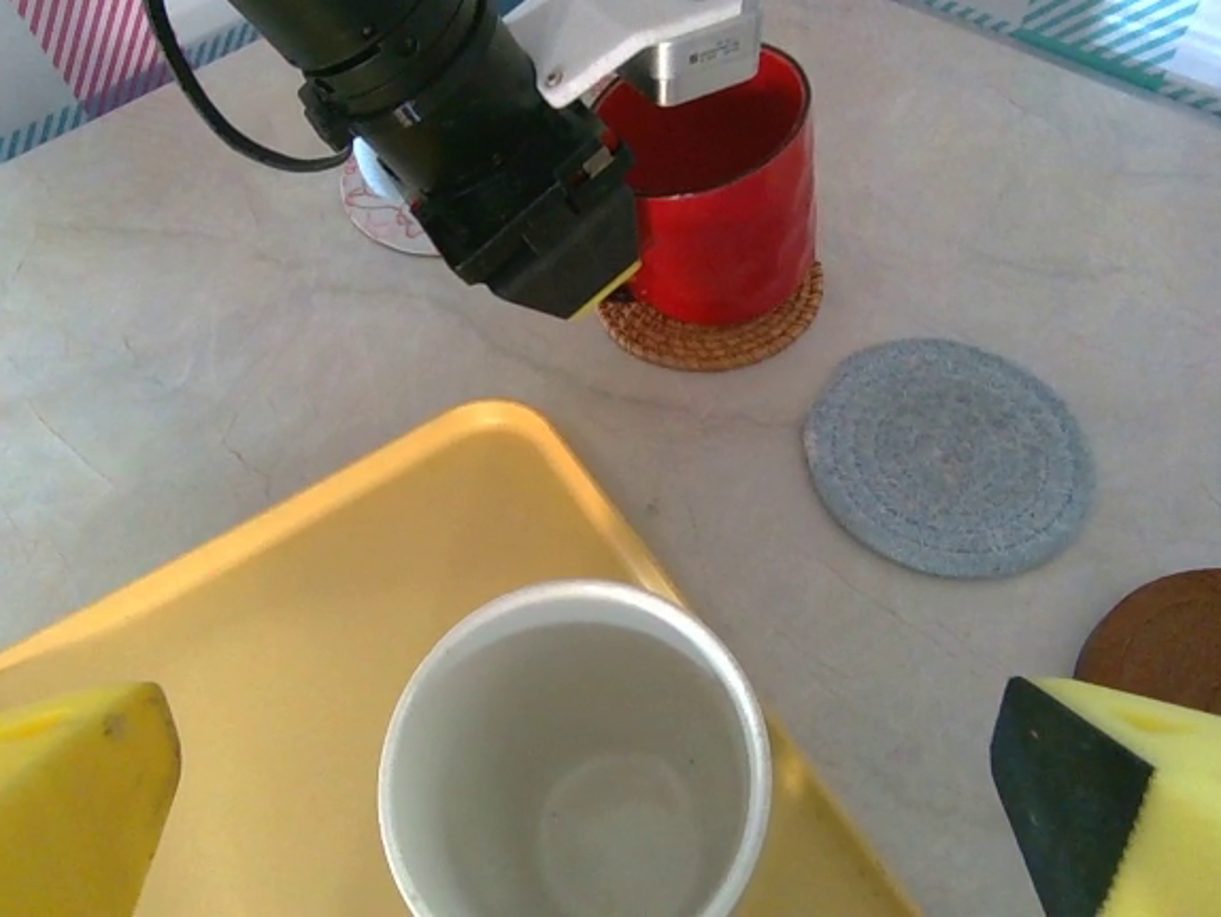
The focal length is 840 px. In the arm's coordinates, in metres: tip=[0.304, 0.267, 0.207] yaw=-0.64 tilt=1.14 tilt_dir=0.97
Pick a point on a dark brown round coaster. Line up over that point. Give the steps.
Dark brown round coaster: at (1188, 645)
Spot straight below the gripper: below the picture
Gap right in the picture ≈ 0.175 m
Gap up in the picture ≈ 0.075 m
Picture right, in the arm's axes = (cos(yaw), sin(yaw)) = (cos(-0.64), sin(-0.64)) = (0.802, -0.597)
Picture up, in the arm's axes = (-sin(yaw), cos(yaw)) = (0.597, 0.802)
Move = gap right × picture right + gap up × picture up = 0.175 × (0.802, -0.597) + 0.075 × (0.597, 0.802) = (0.185, -0.044) m
Target = tip + move = (0.304, 0.267) + (0.185, -0.044) = (0.489, 0.223) m
Length of the move = √(0.185² + (-0.044)²) = 0.190 m
Lined up to begin with (within 0.02 m)? 0.190 ≥ 0.02, so no
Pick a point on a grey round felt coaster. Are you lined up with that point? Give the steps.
Grey round felt coaster: at (947, 454)
Spot straight below the gripper: below the picture
Gap right in the picture ≈ 0.124 m
Gap up in the picture ≈ 0.156 m
Picture right, in the arm's axes = (cos(yaw), sin(yaw)) = (cos(-0.64), sin(-0.64)) = (0.802, -0.597)
Picture up, in the arm's axes = (-sin(yaw), cos(yaw)) = (0.597, 0.802)
Move = gap right × picture right + gap up × picture up = 0.124 × (0.802, -0.597) + 0.156 × (0.597, 0.802) = (0.193, 0.051) m
Target = tip + move = (0.304, 0.267) + (0.193, 0.051) = (0.497, 0.318) m
Length of the move = √(0.193² + 0.051²) = 0.200 m
Lined up (within 0.02 m)? 0.200 ≥ 0.02, so no
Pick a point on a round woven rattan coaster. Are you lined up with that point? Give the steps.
Round woven rattan coaster: at (720, 341)
Spot straight below the gripper: below the picture
Gap right in the picture ≈ 0.044 m
Gap up in the picture ≈ 0.224 m
Picture right, in the arm's axes = (cos(yaw), sin(yaw)) = (cos(-0.64), sin(-0.64)) = (0.802, -0.597)
Picture up, in the arm's axes = (-sin(yaw), cos(yaw)) = (0.597, 0.802)
Move = gap right × picture right + gap up × picture up = 0.044 × (0.802, -0.597) + 0.224 × (0.597, 0.802) = (0.169, 0.153) m
Target = tip + move = (0.304, 0.267) + (0.169, 0.153) = (0.473, 0.420) m
Length of the move = √(0.169² + 0.153²) = 0.228 m
Lined up (within 0.02 m)? 0.228 ≥ 0.02, so no
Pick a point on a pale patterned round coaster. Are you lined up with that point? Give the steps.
Pale patterned round coaster: at (383, 211)
Spot straight below the gripper: below the picture
Gap right in the picture ≈ -0.126 m
Gap up in the picture ≈ 0.344 m
Picture right, in the arm's axes = (cos(yaw), sin(yaw)) = (cos(-0.64), sin(-0.64)) = (0.802, -0.597)
Picture up, in the arm's axes = (-sin(yaw), cos(yaw)) = (0.597, 0.802)
Move = gap right × picture right + gap up × picture up = -0.126 × (0.802, -0.597) + 0.344 × (0.597, 0.802) = (0.104, 0.351) m
Target = tip + move = (0.304, 0.267) + (0.104, 0.351) = (0.408, 0.618) m
Length of the move = √(0.104² + 0.351²) = 0.366 m
Lined up (within 0.02 m)? 0.366 ≥ 0.02, so no
